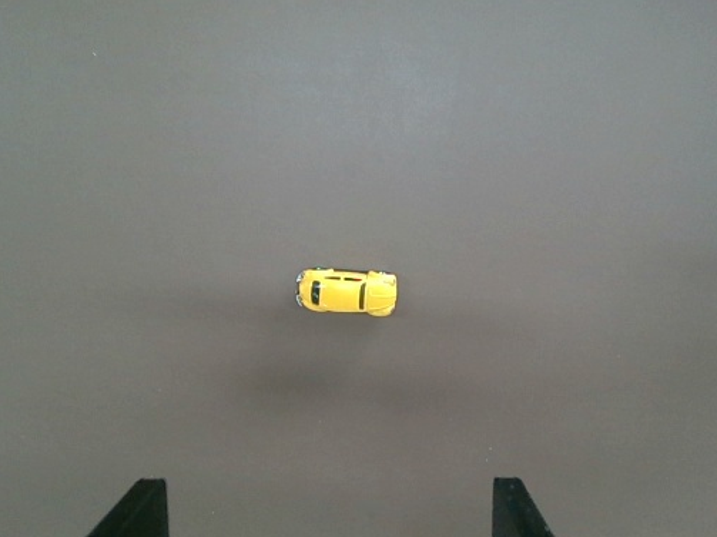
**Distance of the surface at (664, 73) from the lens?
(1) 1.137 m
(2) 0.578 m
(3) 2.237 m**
2

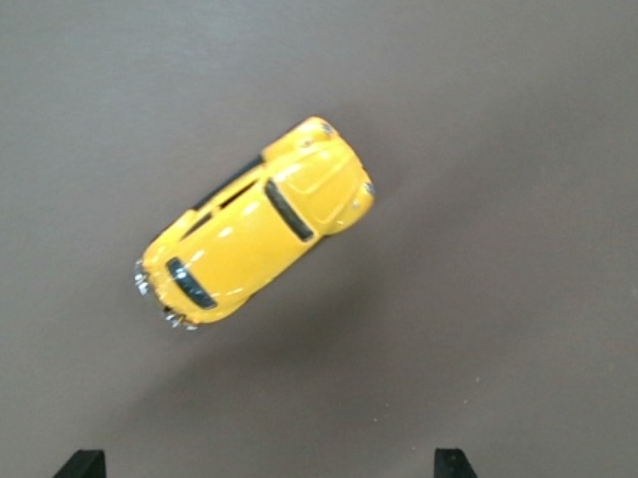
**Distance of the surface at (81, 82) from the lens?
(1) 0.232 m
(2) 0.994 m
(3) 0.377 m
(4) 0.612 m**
1

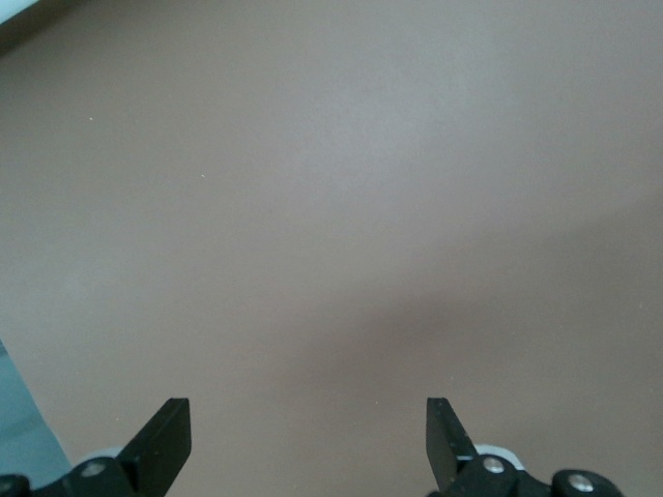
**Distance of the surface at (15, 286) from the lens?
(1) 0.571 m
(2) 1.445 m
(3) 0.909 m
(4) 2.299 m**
1

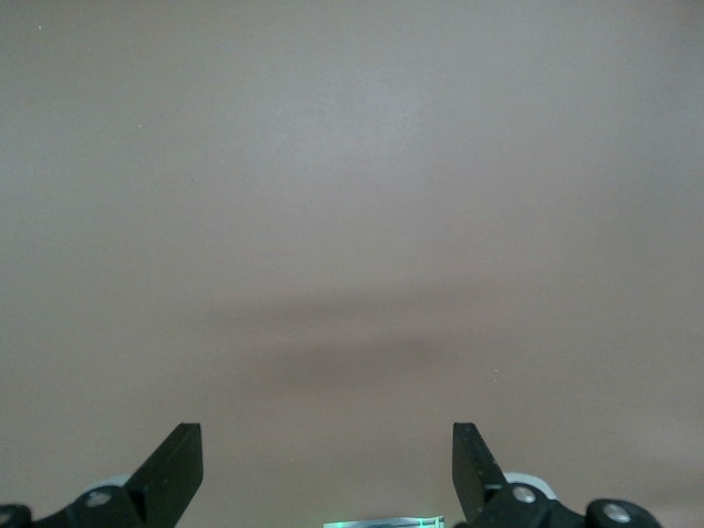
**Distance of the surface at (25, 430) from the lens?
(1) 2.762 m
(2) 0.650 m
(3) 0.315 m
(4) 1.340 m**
2

